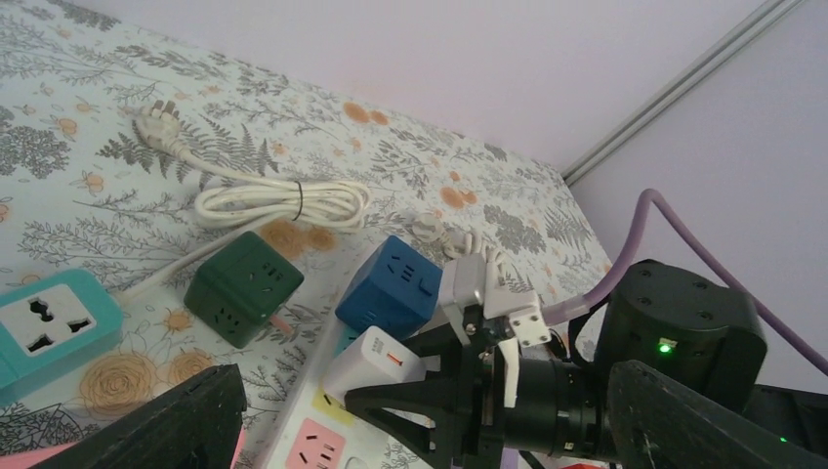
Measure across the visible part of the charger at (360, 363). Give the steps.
Physical size ~ 5.8 cm
Opposite edges: (326, 374), (408, 350)
Size in pixels = sqrt((408 - 326)**2 + (374 - 350)**2) = 85 px
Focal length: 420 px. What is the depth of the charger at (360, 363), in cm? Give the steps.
Distance = focal length * physical size / size in pixels = 420 * 5.8 / 85 = 28.7 cm
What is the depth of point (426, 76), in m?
0.621
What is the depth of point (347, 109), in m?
0.588
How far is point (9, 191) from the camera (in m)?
0.291
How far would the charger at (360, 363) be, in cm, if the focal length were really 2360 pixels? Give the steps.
Distance = focal length * physical size / size in pixels = 2360 * 5.8 / 85 = 161.0 cm
